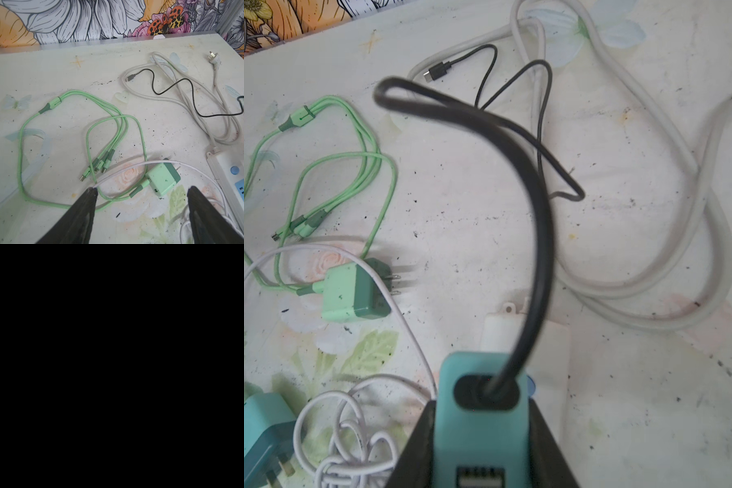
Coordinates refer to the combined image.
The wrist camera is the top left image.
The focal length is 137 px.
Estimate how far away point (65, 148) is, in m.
0.232
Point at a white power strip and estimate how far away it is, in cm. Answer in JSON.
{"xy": [224, 164], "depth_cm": 25.6}
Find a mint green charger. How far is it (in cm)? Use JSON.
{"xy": [162, 177], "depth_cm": 22.1}
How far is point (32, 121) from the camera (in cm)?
24.0
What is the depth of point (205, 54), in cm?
47.9
